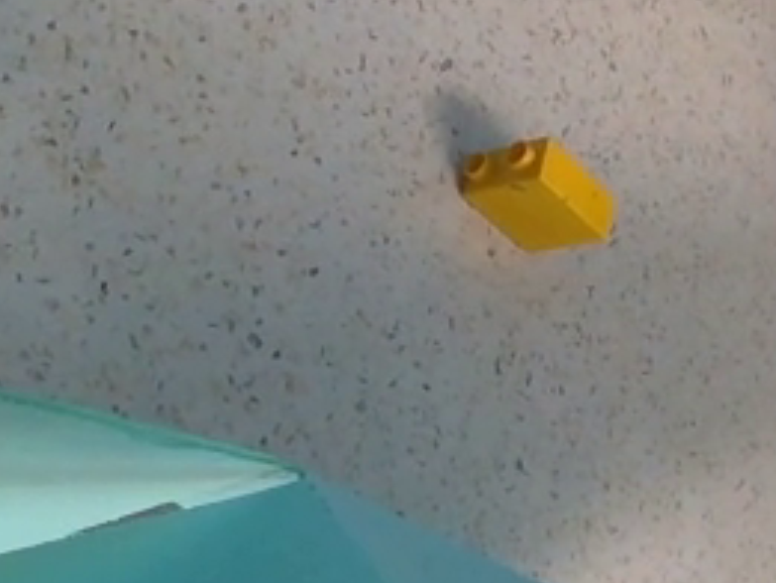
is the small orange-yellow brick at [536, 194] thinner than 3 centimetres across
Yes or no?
No
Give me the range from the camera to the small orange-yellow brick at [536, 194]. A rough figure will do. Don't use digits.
Thirty-five centimetres
